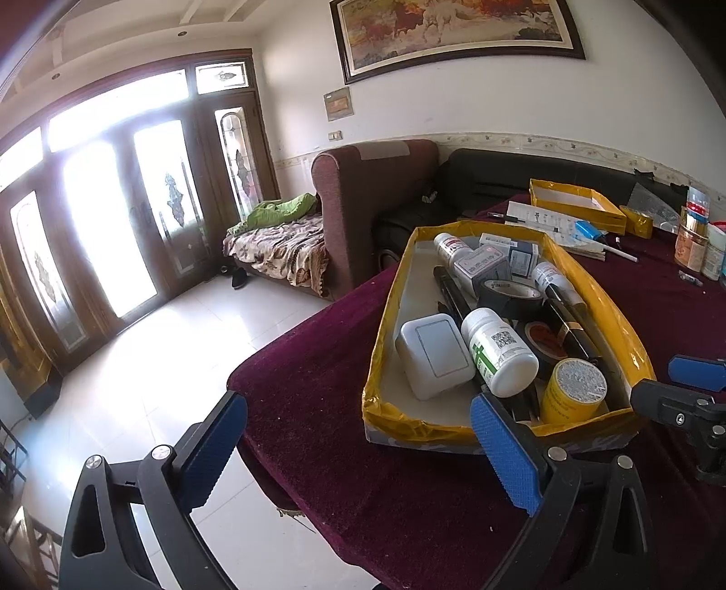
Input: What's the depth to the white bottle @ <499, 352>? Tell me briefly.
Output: It's about 0.141m away.
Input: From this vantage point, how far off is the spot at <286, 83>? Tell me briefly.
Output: Its depth is about 2.113m.
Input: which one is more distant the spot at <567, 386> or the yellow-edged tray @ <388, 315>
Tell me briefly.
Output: The farther one is the yellow-edged tray @ <388, 315>.
